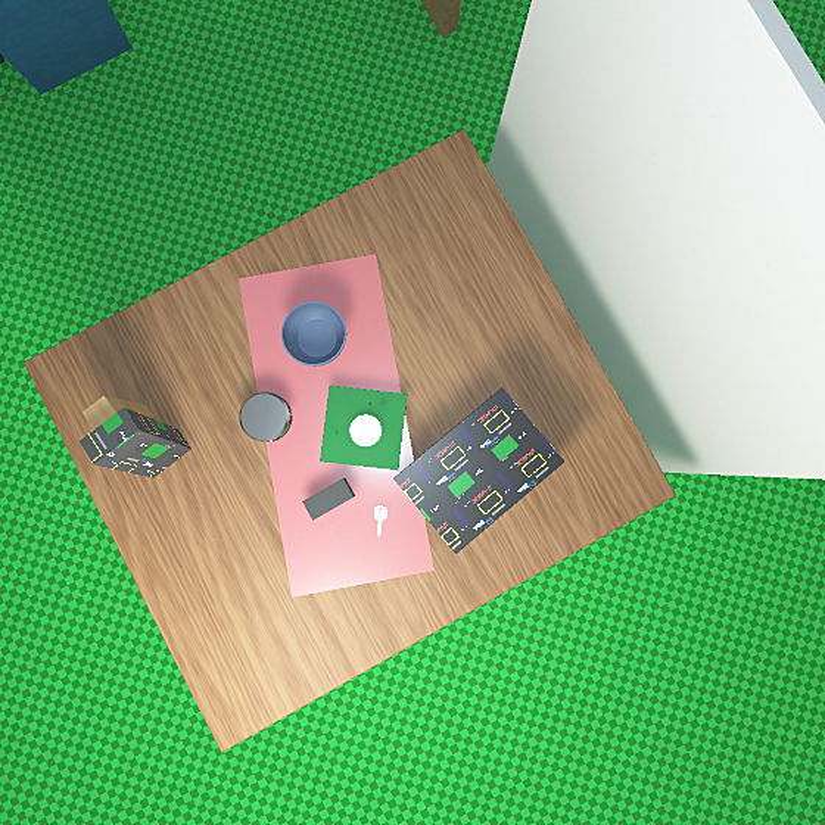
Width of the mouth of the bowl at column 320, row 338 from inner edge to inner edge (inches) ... 4.1 in
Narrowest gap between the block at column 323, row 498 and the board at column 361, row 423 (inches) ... 0.9 in
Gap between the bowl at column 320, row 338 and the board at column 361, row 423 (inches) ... 1.4 in
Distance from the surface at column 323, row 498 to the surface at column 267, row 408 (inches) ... 7.0 in
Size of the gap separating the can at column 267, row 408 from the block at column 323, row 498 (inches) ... 4.5 in
